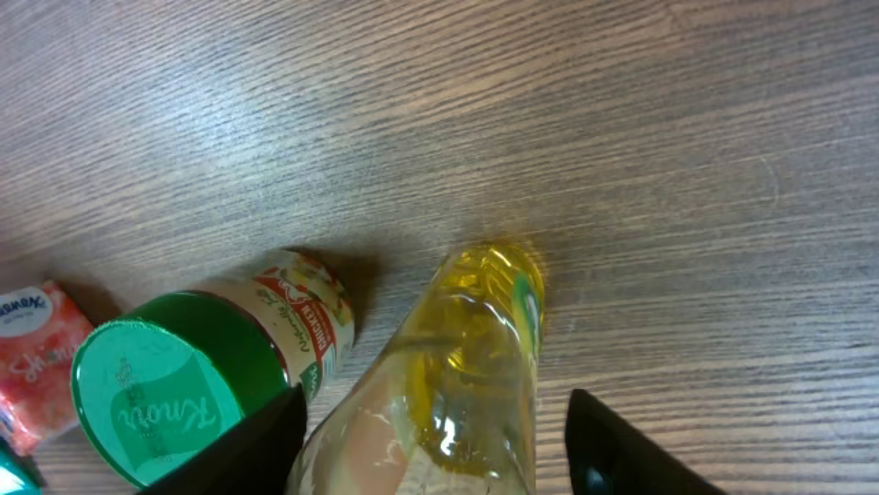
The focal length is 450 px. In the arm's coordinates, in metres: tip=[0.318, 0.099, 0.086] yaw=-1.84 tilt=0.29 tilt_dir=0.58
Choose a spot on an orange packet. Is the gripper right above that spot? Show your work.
Orange packet: pixel (44, 323)
Spot straight below the gripper: (486, 275)
Gap right in the image: about -0.227 m
Gap up in the image: about -0.038 m
Image right, in the arm's axes = (cos(yaw), sin(yaw)) = (cos(-1.84), sin(-1.84)) = (-0.266, -0.964)
Image up, in the arm's axes = (-sin(yaw), cos(yaw)) = (0.964, -0.266)
Move = gap right * image right + gap up * image up = -0.227 * (-0.266, -0.964) + (-0.038) * (0.964, -0.266) = (0.024, 0.229) m
Goal = tip + move = (0.318, 0.099) + (0.024, 0.229) = (0.342, 0.328) m
Distance to move = sqrt(0.024^2 + 0.229^2) = 0.230 m
Lined up (within 0.02 m)? 0.230 >= 0.02, so no
